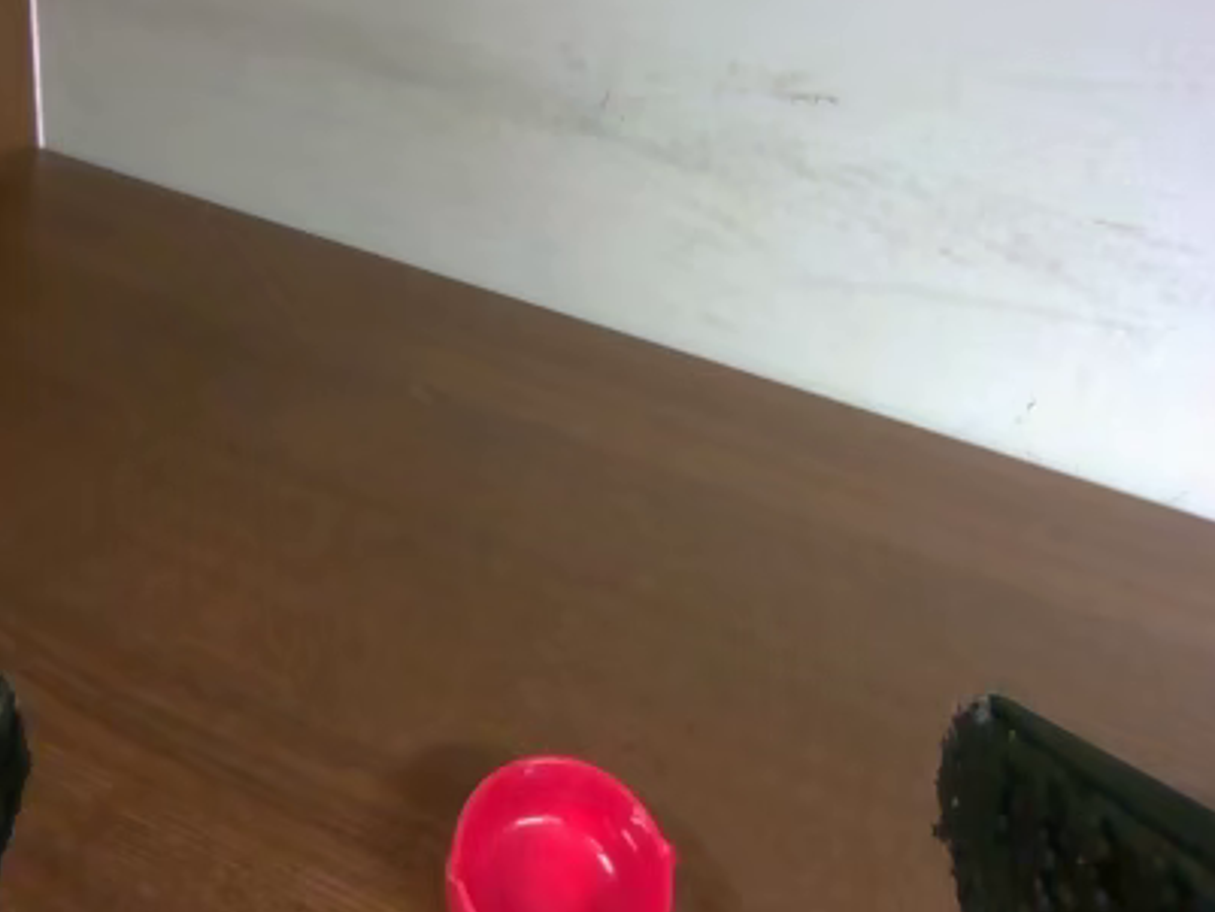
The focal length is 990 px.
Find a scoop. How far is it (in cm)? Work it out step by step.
Position in the image: (562, 855)
Edges: (452, 845), (671, 845)
Size in pixels = 671 - 452 = 219 px
Actual size ~ 5.9 cm
Depth = focal length * actual size / size in pixels = 990 * 5.9 / 219 = 26.7 cm
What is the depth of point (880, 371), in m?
0.599
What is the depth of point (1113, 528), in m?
0.540
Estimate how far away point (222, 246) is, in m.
0.632
